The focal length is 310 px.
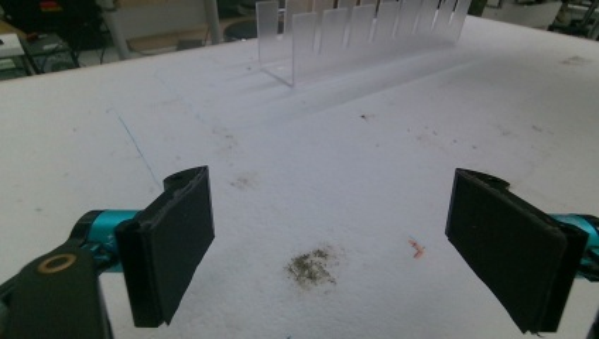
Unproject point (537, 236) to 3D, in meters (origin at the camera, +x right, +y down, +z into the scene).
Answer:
(0.052, 0.015, 0.066)

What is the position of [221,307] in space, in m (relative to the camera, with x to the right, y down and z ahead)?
(-0.034, 0.060, 0.133)

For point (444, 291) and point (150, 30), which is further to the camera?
point (150, 30)

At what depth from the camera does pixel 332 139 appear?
24.0 centimetres

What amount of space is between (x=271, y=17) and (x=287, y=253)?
26.5 cm

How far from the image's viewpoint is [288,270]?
148 mm

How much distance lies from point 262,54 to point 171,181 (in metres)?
0.29

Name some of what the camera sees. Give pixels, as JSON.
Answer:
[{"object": "clear slotted acrylic rack", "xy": [353, 36]}]

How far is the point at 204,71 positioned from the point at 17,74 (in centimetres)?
126.1

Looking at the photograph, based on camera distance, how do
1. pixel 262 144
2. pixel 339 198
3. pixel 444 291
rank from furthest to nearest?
pixel 262 144 > pixel 339 198 > pixel 444 291

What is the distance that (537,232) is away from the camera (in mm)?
66

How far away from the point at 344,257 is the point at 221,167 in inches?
4.11

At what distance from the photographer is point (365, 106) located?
0.28 metres

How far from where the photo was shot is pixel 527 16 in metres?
2.58

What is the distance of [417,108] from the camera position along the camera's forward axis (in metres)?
0.28

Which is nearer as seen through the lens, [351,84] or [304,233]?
[304,233]

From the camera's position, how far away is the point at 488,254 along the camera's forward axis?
8.3cm

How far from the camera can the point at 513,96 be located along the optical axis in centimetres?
31.2
